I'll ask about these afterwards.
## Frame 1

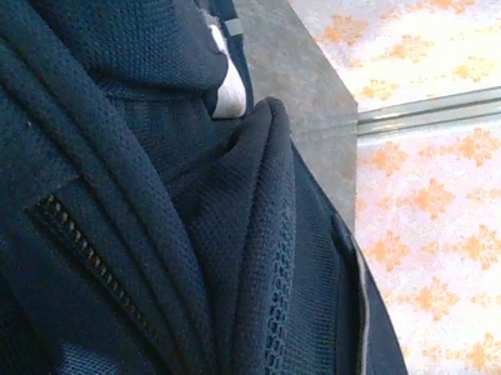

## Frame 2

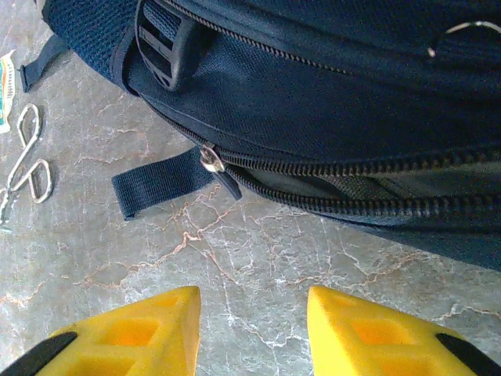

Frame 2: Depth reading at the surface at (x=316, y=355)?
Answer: Close to 8.4 centimeters.
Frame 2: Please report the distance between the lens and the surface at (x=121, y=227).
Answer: Estimated at 22.4 centimeters.
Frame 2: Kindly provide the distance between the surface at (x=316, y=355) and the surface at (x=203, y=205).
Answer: The distance is about 10.9 centimeters.
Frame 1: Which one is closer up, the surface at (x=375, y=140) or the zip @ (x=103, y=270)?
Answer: The closer one is the zip @ (x=103, y=270).
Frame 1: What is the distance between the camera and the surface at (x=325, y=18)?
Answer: Roughly 58.2 centimeters from the viewpoint.
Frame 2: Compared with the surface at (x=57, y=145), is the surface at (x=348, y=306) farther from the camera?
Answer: No.
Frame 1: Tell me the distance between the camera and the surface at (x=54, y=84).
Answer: Its depth is about 8.0 centimeters.
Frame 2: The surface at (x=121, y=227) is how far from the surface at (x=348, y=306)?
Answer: approx 19.1 centimeters
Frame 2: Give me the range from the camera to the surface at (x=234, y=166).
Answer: 11.7 centimeters or so.
